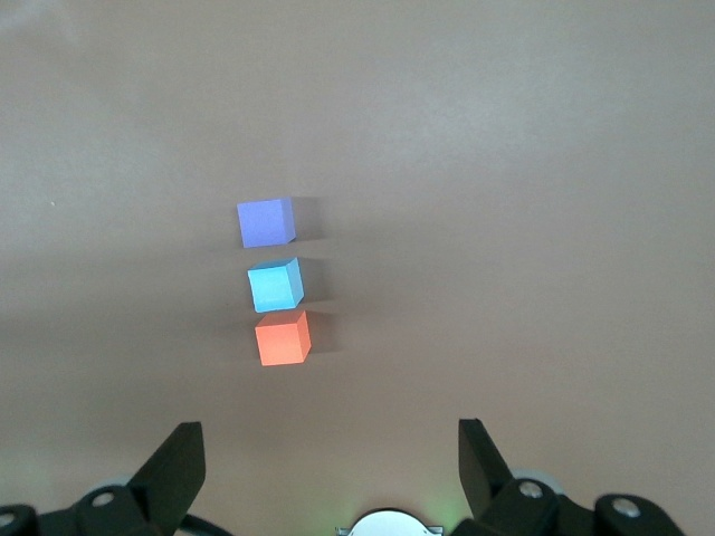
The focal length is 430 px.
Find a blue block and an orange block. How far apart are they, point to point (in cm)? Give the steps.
Blue block: at (266, 222), depth ≈ 57.3 cm
Orange block: at (282, 332), depth ≈ 61.0 cm
Difference across the image ≈ 15.1 cm
Depth difference = 61.0 - 57.3 = 3.7 cm
Total distance = sqrt(difference across the image^2 + depth difference^2) = sqrt(15.1^2 + 3.7^2) = 15.5 cm
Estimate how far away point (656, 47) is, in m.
0.54
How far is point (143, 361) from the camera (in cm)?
70.7
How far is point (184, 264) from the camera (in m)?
0.66
